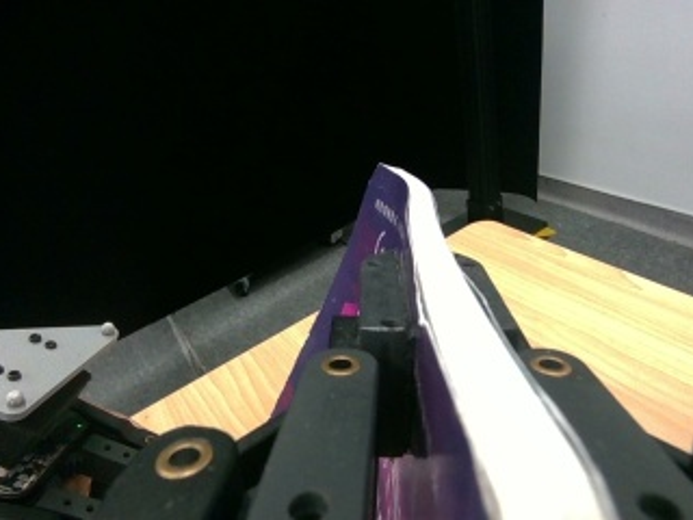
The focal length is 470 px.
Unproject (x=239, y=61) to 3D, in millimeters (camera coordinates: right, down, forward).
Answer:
(-272, -507, 1217)

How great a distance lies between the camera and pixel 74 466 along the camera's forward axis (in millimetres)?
241

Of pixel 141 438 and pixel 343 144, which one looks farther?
pixel 343 144

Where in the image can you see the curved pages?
[449,315]

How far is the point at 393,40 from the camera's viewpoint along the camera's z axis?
142.7cm

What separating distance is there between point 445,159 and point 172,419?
1427 millimetres

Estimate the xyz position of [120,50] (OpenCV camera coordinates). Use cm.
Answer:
(-49.8, -46.3, 106.6)

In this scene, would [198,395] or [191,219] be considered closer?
[198,395]

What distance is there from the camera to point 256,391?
0.428 meters

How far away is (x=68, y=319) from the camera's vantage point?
1.264m

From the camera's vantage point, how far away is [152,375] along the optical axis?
1.400m

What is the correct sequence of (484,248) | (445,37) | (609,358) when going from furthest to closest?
(445,37)
(484,248)
(609,358)

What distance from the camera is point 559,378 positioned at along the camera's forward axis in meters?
0.066

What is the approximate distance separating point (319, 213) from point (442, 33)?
0.693m

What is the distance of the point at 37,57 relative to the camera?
99.4cm

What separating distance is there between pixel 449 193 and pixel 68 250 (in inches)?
52.89

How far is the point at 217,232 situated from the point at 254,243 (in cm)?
12.7

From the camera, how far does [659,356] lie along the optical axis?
35.2 cm
